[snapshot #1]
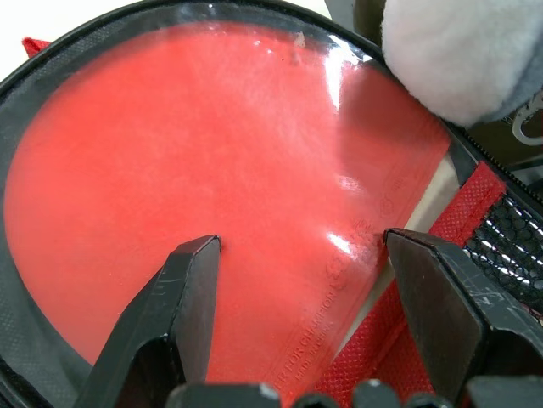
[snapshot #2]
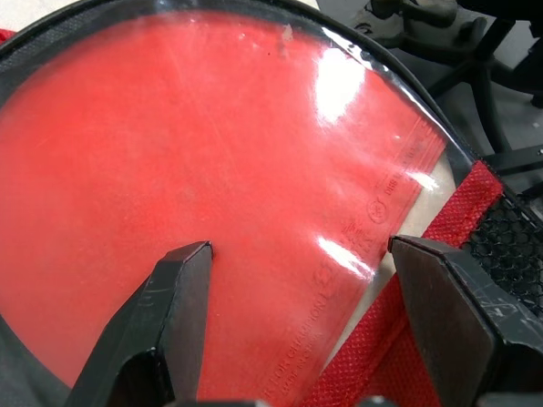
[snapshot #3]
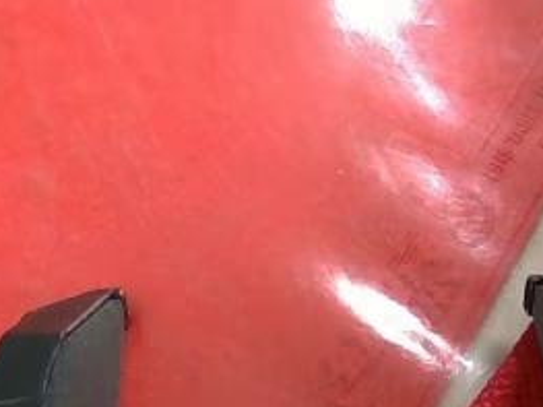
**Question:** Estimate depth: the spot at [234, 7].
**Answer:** 0.135 meters.

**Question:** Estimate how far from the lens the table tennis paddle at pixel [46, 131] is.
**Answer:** 0.122 meters.

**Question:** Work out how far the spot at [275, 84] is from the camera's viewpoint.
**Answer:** 0.130 meters.

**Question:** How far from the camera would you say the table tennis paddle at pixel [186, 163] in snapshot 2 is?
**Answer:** 0.122 meters.

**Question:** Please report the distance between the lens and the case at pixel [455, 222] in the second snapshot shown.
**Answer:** 0.119 meters.

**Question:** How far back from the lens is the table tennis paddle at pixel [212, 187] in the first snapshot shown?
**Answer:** 0.118 meters.

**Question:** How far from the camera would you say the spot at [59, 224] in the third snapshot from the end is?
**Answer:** 0.106 meters.

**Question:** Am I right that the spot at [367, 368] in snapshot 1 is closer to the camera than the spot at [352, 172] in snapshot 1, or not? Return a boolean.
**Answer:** True

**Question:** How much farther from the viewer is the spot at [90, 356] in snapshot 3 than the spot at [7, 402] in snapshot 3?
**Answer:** 0.021 meters.

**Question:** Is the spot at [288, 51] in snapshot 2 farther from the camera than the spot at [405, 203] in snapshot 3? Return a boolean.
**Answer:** True

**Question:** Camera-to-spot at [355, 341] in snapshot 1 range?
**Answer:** 0.103 meters.

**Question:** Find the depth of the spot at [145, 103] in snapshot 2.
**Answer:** 0.129 meters.

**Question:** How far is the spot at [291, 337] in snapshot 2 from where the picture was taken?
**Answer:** 0.105 meters.

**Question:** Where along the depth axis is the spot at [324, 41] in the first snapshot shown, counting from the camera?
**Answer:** 0.140 meters.

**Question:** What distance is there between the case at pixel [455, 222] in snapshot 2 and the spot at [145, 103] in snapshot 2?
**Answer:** 0.115 meters.

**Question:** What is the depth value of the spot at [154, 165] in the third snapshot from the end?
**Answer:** 0.119 meters.

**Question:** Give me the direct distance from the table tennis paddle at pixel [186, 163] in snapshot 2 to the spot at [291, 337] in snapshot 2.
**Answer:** 0.066 meters.

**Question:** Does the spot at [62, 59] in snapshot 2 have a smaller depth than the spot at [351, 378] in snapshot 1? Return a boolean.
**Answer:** False

